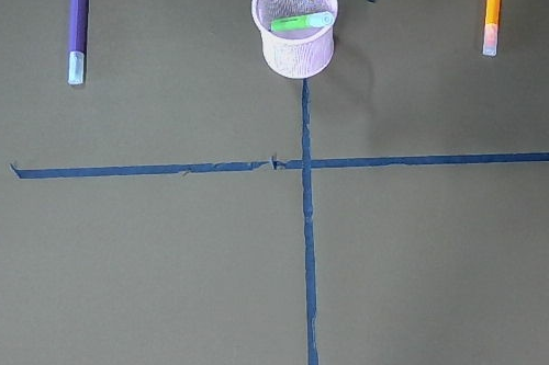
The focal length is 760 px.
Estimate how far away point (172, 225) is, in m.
0.803
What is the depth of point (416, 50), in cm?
89.1
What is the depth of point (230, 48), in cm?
88.5
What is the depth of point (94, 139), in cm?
83.7
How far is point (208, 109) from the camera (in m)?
0.853
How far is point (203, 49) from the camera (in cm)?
88.4
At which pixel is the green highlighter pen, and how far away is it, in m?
(292, 23), 0.855 m
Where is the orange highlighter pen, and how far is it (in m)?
(492, 15), 0.914 m
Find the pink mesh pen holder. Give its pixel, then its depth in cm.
(295, 20), 84.7 cm
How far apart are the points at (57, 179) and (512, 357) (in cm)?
50.8
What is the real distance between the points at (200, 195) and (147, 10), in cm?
23.9
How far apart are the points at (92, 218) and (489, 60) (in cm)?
47.6
